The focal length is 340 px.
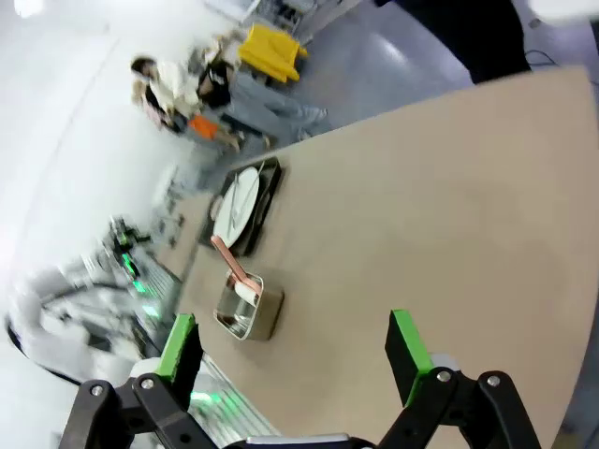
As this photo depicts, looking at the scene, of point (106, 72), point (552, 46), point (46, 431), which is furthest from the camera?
point (106, 72)

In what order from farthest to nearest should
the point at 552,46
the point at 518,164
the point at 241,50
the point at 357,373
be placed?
the point at 241,50 > the point at 552,46 > the point at 357,373 > the point at 518,164

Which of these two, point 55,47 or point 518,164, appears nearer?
point 518,164

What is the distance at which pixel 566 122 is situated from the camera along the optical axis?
0.979 ft

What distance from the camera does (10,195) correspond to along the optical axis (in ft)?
10.939

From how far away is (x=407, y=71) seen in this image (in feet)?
6.519

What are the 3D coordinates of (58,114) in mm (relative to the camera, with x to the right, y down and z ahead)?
(-3363, -1613, 3657)

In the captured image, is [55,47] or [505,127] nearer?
[505,127]

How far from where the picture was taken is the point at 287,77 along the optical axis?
3556mm

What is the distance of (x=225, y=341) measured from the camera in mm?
774

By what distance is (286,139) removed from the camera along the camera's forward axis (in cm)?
290.1

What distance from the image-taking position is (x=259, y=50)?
3.296 meters

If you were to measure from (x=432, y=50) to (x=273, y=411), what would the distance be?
2162 mm

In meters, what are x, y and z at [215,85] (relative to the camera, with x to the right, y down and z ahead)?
(-0.645, -1.101, 2.355)

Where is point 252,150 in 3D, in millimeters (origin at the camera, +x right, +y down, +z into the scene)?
(-563, -934, 3822)

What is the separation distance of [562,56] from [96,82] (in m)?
5.107

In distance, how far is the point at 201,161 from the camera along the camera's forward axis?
486.0cm

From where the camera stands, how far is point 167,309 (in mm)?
1989

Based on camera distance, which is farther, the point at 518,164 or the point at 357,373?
the point at 357,373

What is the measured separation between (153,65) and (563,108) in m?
3.463

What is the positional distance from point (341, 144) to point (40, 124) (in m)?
4.826

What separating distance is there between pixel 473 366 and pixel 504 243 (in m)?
0.140

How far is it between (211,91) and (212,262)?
5.934 feet
